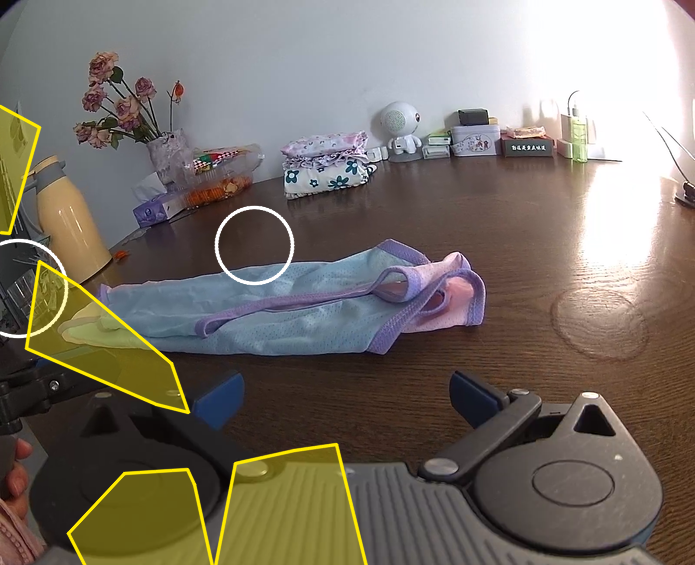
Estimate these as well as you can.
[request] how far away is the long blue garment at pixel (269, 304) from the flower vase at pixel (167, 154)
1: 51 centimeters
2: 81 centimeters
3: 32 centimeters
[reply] 2
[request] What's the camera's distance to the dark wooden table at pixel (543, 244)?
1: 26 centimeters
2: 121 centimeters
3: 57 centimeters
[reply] 1
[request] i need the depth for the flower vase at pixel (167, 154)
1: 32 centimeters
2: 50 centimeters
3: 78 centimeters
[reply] 3
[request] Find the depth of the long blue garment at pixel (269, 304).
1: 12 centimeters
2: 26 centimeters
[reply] 2
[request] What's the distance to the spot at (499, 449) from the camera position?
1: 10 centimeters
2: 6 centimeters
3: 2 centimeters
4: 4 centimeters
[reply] 2
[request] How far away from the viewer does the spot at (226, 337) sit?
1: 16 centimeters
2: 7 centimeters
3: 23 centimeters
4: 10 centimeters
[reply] 3
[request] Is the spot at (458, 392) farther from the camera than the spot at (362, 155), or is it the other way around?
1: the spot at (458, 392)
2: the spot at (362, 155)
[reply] 2
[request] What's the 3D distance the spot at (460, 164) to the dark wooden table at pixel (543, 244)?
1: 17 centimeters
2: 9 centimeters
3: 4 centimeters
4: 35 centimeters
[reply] 4
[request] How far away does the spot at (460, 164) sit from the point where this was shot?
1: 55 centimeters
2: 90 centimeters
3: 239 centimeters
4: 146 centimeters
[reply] 1
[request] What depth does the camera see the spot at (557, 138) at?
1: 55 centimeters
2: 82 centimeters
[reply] 1
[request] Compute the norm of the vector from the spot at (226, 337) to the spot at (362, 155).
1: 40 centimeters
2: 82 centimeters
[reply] 1
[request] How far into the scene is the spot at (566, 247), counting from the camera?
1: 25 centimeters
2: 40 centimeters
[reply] 1
